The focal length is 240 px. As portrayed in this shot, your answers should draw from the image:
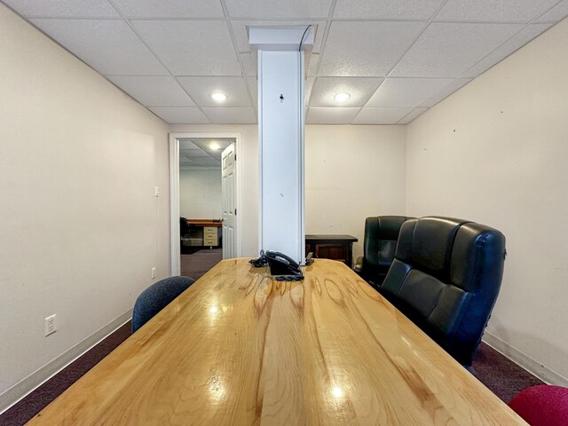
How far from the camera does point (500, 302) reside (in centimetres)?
194

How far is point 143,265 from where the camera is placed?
270 centimetres

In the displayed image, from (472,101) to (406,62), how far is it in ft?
2.73

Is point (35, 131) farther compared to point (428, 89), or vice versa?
point (428, 89)

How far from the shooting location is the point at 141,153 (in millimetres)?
2684

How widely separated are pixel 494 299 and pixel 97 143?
2.76 metres

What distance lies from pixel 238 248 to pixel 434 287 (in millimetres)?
2659

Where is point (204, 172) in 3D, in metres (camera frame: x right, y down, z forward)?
(-2.25, -1.14, 6.79)

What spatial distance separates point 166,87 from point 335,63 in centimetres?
159

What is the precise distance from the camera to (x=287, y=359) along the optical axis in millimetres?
560

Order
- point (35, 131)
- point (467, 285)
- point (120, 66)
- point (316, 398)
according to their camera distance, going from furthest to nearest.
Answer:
point (120, 66) → point (35, 131) → point (467, 285) → point (316, 398)

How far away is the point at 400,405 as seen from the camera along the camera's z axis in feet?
1.42

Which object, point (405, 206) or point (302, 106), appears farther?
point (405, 206)

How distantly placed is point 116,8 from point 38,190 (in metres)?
1.23

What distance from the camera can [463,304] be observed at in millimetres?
786

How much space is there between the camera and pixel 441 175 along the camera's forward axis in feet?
8.69

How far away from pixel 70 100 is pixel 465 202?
3.46 meters

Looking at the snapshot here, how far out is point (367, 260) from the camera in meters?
2.52

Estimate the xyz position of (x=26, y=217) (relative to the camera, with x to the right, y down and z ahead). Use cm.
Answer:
(-160, 3, 149)

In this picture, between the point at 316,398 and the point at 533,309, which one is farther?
the point at 533,309

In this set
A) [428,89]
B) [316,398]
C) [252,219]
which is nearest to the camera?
[316,398]

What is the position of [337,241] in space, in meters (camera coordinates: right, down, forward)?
(0.65, 0.35, 2.92)

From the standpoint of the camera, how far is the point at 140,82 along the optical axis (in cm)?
222
